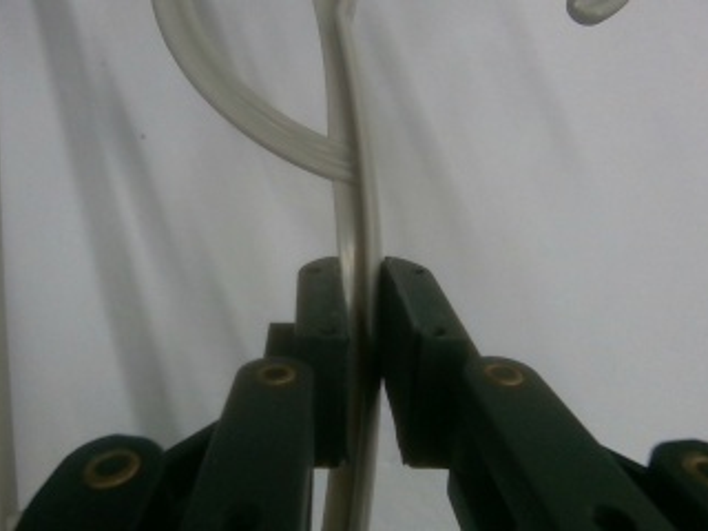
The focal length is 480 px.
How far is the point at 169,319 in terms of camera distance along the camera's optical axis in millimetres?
157

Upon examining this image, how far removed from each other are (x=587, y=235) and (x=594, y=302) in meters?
0.031

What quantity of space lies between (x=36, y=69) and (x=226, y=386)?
0.126 m

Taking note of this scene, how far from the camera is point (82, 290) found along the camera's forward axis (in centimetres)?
14.9

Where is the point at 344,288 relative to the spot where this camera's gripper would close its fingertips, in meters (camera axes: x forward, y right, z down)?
(-0.021, -0.002, -0.002)

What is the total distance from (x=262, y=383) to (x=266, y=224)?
0.388 feet

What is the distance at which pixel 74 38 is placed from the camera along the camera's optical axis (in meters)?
0.160

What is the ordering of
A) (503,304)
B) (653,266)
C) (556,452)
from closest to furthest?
(556,452), (503,304), (653,266)

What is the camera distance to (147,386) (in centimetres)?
15.1

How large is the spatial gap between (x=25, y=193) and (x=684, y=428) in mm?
289

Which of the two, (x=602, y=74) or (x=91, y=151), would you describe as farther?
(x=602, y=74)

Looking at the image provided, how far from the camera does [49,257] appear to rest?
14.6 centimetres

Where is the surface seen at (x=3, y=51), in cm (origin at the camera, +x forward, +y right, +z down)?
(15.1, -11.7, -7.2)

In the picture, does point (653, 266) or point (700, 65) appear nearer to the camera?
point (653, 266)

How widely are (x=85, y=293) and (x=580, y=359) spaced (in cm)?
20.1

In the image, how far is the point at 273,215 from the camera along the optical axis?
6.97 inches

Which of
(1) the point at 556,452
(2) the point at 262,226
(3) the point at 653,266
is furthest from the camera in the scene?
(3) the point at 653,266

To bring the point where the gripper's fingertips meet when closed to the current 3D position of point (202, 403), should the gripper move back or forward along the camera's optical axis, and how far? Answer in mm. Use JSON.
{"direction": "forward", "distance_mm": 44}

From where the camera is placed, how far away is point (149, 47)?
170mm

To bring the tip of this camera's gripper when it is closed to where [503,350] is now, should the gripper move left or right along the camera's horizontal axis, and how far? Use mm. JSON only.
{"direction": "right", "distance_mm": 61}

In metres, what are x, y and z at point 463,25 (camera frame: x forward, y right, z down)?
(0.228, 0.051, -0.112)

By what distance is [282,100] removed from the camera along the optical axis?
186mm

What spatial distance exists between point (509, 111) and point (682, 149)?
4.35 inches

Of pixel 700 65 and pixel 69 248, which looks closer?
pixel 69 248

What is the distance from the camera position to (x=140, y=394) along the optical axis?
15.0 centimetres

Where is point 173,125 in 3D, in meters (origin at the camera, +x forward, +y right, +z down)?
(0.169, -0.065, -0.051)

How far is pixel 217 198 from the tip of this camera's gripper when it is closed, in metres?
0.082
